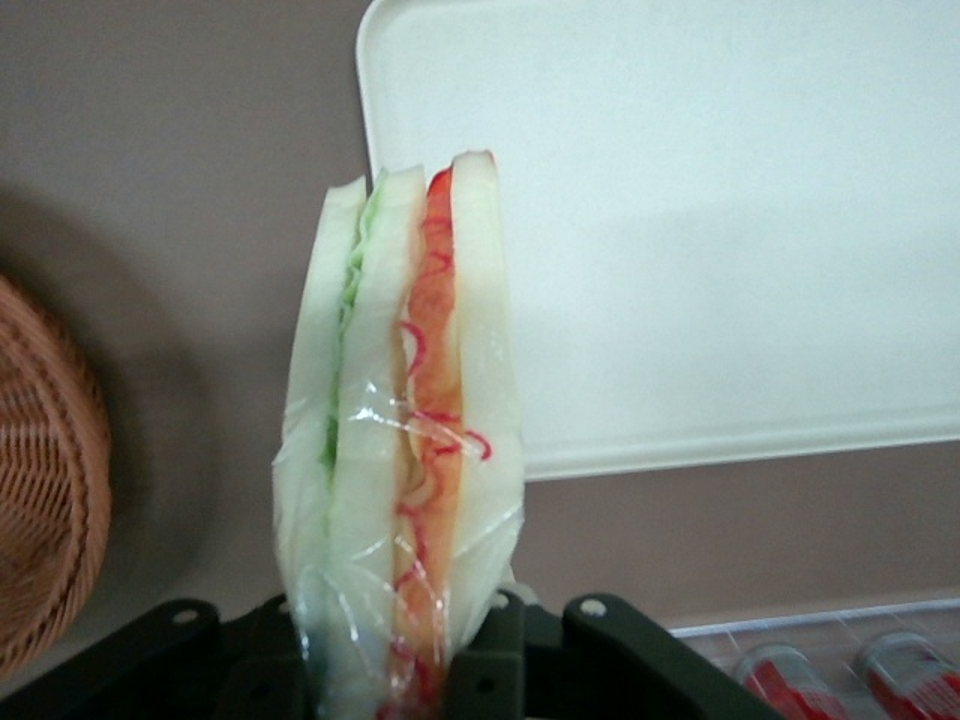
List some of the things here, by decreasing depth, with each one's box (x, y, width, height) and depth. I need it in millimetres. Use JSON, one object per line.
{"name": "red can", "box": [736, 644, 112, 76], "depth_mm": 370}
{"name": "red can", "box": [856, 632, 104, 88], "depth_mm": 370}
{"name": "brown wicker basket", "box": [0, 276, 110, 402], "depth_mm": 334}
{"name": "white tray", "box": [357, 0, 603, 478], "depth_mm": 319}

